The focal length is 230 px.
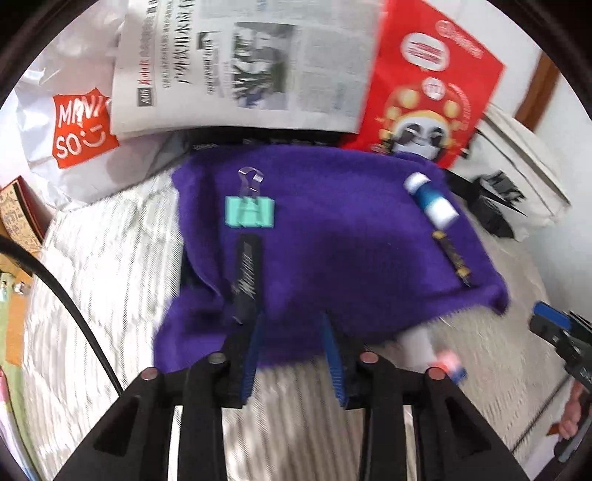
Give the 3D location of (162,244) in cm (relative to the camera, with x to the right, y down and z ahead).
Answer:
(-12.6, -1.2, 19.8)

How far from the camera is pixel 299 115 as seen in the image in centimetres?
21.5

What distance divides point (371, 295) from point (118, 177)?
0.989 ft

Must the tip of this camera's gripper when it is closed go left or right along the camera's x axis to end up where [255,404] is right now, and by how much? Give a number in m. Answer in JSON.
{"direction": "left", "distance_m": 0.026}

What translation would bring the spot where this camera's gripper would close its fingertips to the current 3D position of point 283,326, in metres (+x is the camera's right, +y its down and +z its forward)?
(-0.006, 0.018, 0.037)

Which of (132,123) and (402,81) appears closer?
(132,123)

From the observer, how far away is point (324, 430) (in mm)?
132

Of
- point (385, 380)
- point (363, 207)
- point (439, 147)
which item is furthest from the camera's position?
point (439, 147)

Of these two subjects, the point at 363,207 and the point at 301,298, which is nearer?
the point at 301,298

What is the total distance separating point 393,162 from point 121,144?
330mm

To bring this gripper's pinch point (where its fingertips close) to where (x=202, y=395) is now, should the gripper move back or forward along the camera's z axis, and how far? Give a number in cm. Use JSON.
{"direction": "back", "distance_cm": 7.4}

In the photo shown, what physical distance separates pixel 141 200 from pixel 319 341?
246 millimetres

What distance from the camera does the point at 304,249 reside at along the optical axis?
20.8cm

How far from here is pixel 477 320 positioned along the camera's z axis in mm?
195

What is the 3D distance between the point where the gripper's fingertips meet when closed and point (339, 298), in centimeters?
7.0

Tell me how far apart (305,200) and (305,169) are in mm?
44

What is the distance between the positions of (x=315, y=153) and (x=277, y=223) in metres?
0.102

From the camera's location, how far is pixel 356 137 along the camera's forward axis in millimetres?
266

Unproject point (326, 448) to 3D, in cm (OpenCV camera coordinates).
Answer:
(2.6, 14.5, 12.4)

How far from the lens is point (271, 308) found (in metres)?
0.175

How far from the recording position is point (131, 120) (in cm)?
10.8

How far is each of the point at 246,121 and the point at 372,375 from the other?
0.217m

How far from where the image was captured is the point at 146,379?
2.32 inches

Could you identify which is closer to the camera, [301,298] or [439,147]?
[301,298]

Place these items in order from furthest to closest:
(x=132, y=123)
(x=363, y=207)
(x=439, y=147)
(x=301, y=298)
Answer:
(x=439, y=147)
(x=363, y=207)
(x=301, y=298)
(x=132, y=123)

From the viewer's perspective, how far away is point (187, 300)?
0.135 m

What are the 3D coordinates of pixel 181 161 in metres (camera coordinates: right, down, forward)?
(-0.149, -0.128, 0.262)
